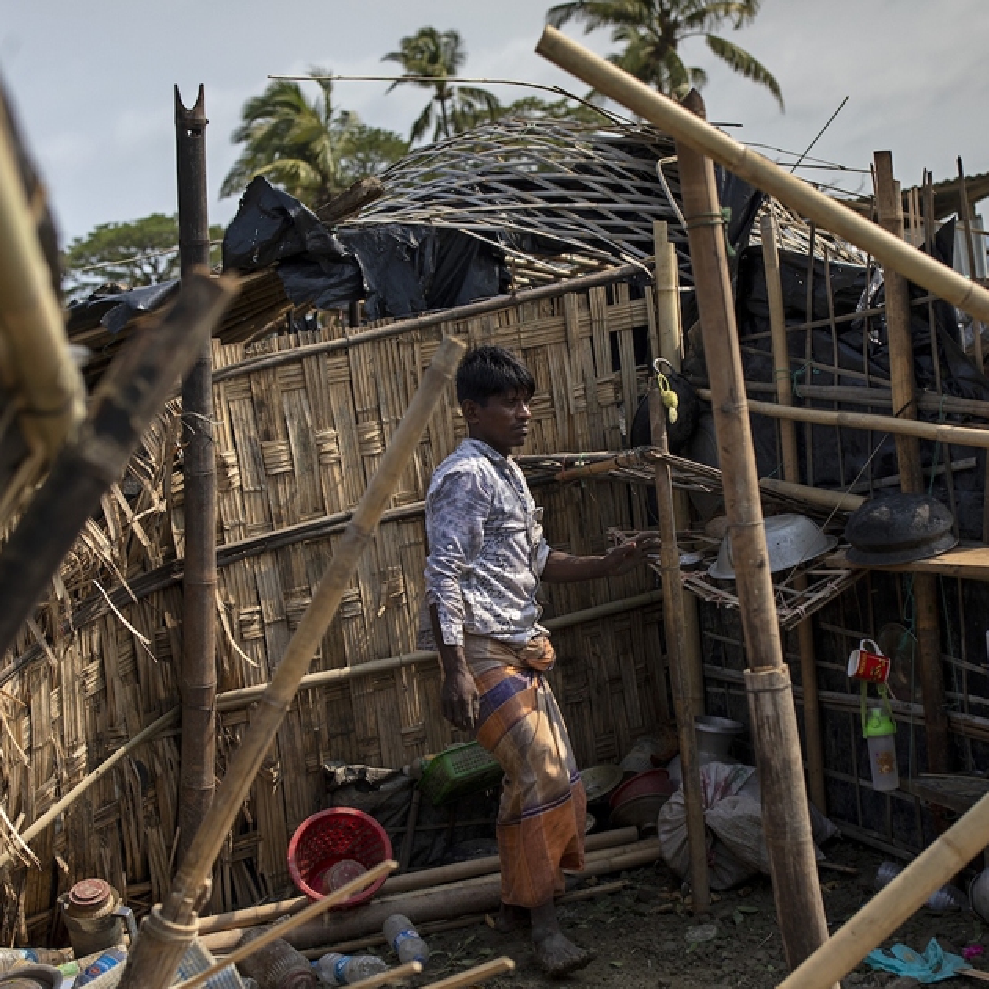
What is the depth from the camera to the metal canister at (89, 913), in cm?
492.2
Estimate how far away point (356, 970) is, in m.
4.844
